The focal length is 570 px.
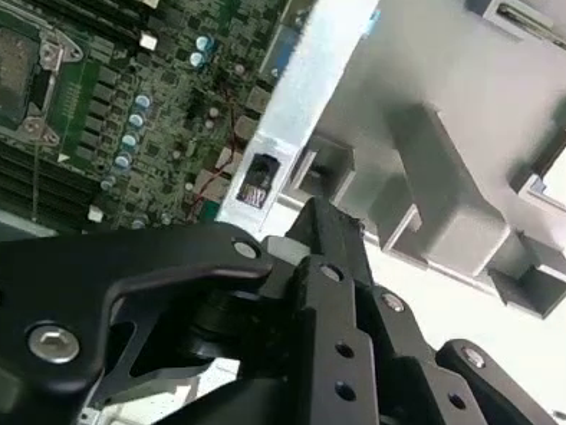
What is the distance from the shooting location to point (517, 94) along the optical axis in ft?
1.117

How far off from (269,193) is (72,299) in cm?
12.4

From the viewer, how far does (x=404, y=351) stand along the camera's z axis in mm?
106

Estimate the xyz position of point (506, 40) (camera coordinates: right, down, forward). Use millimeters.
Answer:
(126, -97, 328)

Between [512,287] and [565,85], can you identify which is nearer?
[565,85]

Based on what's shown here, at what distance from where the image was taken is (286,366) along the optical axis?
9.9 centimetres

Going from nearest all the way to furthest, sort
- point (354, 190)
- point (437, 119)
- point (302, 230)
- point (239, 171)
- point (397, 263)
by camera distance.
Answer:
1. point (302, 230)
2. point (239, 171)
3. point (437, 119)
4. point (354, 190)
5. point (397, 263)

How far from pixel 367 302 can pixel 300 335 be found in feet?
0.106

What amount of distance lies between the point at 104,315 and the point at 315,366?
0.031 meters

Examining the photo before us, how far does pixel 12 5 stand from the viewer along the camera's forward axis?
1.050 feet

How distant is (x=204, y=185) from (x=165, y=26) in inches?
3.50

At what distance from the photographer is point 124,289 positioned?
86 millimetres

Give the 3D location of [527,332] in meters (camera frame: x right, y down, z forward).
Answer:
(0.188, 0.092, 0.427)

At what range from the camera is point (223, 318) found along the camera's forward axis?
0.107 meters

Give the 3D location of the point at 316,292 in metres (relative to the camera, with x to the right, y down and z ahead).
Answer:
(0.006, 0.015, 0.106)

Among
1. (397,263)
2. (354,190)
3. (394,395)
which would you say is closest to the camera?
(394,395)

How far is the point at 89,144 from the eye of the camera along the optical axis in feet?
1.148

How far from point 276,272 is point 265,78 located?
0.744 ft

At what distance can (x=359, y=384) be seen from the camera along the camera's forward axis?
3.32 inches

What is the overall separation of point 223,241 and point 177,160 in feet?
0.843

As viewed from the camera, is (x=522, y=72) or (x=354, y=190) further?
(x=354, y=190)

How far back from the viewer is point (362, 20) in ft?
0.562

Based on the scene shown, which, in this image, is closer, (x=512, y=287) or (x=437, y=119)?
(x=437, y=119)
